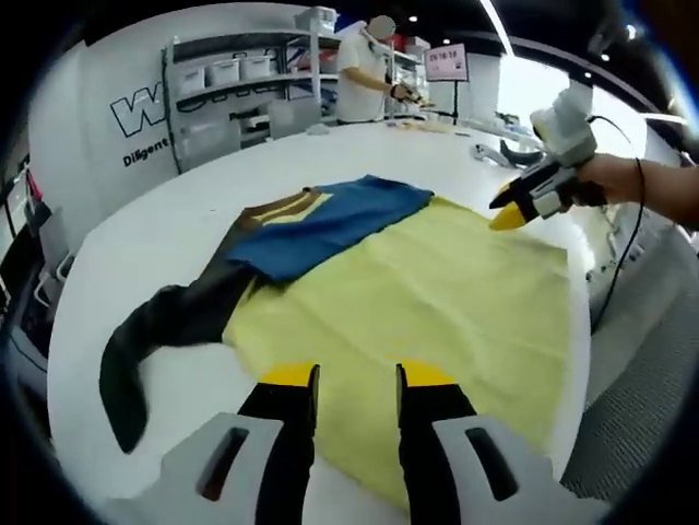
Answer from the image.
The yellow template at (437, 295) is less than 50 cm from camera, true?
yes
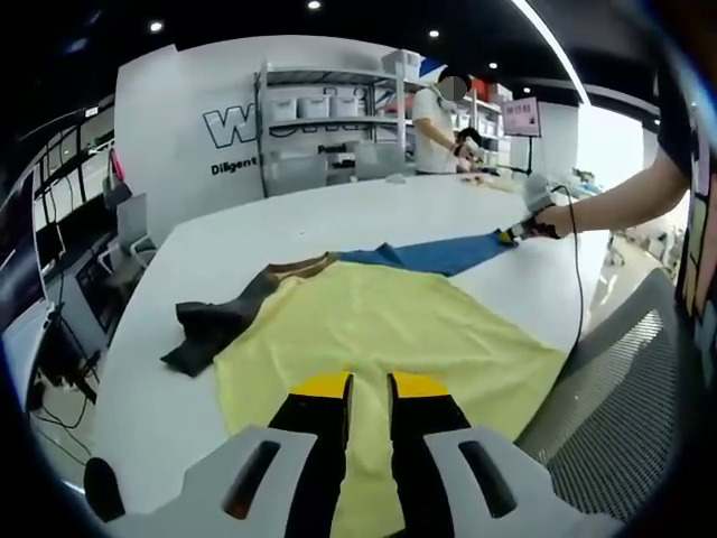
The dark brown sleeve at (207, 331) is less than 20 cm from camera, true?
no
